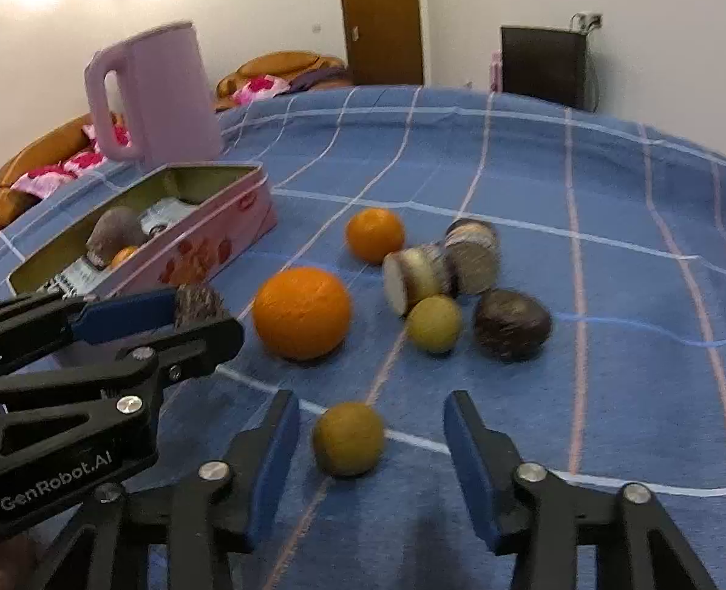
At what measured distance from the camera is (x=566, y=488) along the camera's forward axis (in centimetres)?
6.4

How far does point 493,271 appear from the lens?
7.43 inches

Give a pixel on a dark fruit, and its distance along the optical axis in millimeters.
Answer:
(511, 323), 151 millimeters

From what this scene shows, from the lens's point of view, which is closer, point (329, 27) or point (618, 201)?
point (618, 201)

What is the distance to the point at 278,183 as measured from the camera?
0.35m

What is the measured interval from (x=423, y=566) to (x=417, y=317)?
0.10 meters

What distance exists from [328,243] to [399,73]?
4455 mm

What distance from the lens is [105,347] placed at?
0.570ft

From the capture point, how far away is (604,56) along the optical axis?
1.08 meters

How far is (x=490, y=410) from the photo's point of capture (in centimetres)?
14.3

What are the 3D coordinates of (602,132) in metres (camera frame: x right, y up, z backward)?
(0.247, 0.171, -0.301)

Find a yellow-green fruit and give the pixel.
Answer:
(433, 323)

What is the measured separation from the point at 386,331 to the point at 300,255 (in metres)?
0.09

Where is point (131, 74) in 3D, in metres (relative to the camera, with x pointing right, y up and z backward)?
(-0.298, 0.284, -0.348)

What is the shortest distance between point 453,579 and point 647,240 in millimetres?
272

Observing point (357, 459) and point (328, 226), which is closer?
point (357, 459)

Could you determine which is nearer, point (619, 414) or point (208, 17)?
point (619, 414)

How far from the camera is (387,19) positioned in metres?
3.41

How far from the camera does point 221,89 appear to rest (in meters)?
3.30

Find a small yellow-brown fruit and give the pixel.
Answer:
(348, 439)
